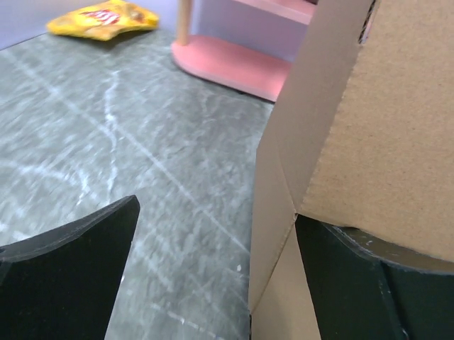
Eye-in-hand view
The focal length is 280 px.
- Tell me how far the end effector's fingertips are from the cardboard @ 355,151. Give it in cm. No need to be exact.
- 8cm
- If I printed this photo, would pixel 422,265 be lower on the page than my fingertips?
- yes
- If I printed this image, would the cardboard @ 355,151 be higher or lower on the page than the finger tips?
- higher
